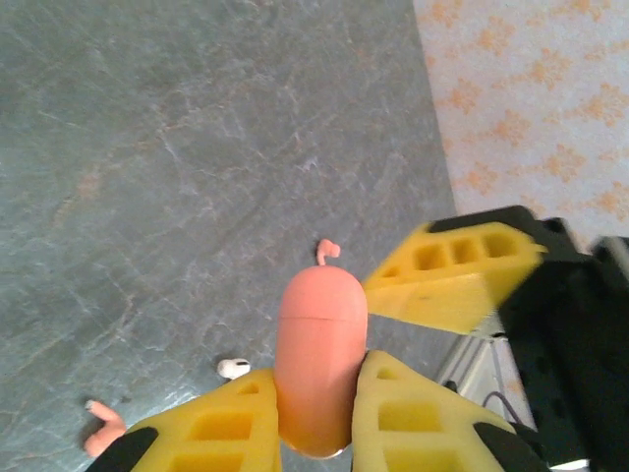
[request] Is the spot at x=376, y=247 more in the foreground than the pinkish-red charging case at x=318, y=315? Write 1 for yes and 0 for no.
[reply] 0
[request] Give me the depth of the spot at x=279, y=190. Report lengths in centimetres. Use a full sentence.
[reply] In camera coordinates, the spot at x=279, y=190 has a depth of 34.5 cm.
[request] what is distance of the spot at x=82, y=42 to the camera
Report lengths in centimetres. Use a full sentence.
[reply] The spot at x=82, y=42 has a depth from the camera of 22.9 cm.
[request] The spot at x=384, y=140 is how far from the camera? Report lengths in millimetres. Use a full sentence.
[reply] The spot at x=384, y=140 has a depth from the camera of 496 mm.
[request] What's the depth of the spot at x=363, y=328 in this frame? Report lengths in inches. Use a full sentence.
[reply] The spot at x=363, y=328 appears at a camera distance of 3.5 in.
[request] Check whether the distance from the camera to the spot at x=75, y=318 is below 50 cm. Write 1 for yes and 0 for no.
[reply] 1
